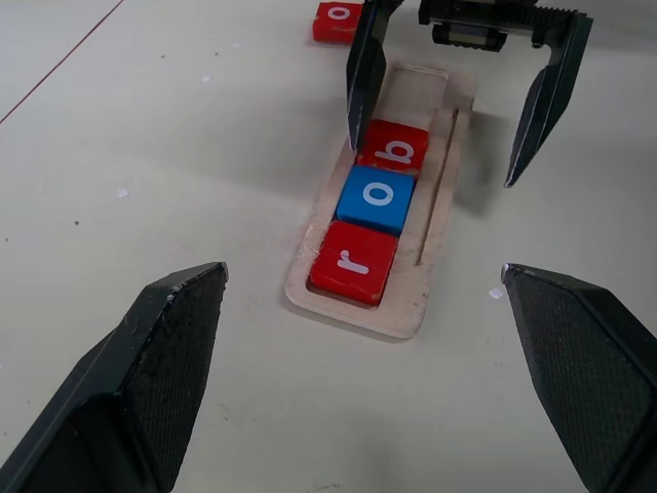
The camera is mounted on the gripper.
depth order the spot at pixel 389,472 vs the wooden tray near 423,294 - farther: wooden tray near 423,294
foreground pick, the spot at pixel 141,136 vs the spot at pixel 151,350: spot at pixel 151,350
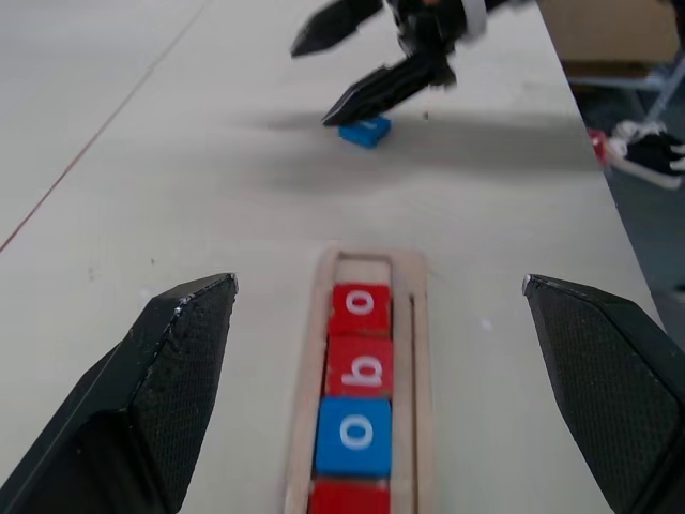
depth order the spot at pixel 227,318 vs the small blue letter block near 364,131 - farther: small blue letter block near 364,131
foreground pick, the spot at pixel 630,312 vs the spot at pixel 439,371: spot at pixel 630,312
